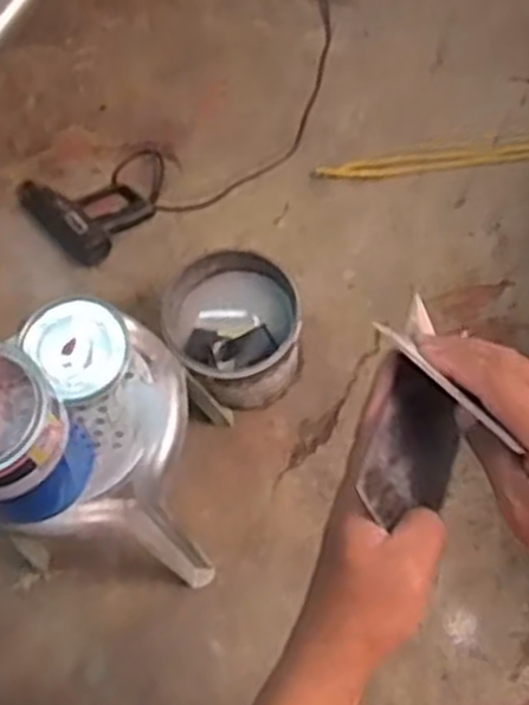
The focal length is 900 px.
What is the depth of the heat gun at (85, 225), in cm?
178.3
